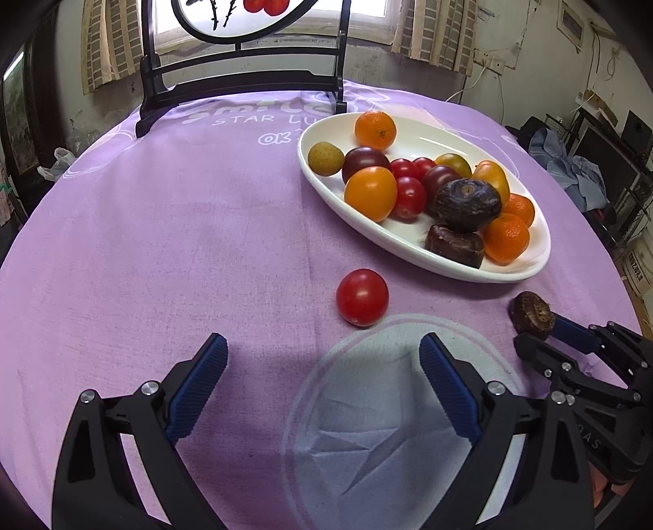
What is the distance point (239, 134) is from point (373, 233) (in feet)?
0.771

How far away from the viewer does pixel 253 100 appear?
0.354 meters

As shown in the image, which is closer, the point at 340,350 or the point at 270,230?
the point at 340,350

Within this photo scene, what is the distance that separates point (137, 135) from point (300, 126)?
0.291 metres

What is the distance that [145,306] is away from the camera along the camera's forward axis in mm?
128

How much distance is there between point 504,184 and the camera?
15.0cm

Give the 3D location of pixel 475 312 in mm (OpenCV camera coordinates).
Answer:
(103, 30, 146)

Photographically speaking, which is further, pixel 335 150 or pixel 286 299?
pixel 335 150

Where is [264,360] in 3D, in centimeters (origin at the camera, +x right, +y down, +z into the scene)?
(-3.0, 4.7, 12.1)

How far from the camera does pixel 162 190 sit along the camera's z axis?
196mm

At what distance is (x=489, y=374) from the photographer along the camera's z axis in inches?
4.72

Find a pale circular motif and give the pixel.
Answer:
[388,427]

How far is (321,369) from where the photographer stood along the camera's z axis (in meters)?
0.121

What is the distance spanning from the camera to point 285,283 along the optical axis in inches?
5.87

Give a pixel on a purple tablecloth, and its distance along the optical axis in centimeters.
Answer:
(163, 244), 15.9 centimeters

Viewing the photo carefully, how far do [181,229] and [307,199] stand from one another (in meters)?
0.103

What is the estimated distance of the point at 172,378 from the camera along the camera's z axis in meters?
0.074

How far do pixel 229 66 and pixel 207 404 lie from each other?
1.118 m

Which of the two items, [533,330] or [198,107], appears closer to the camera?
[533,330]
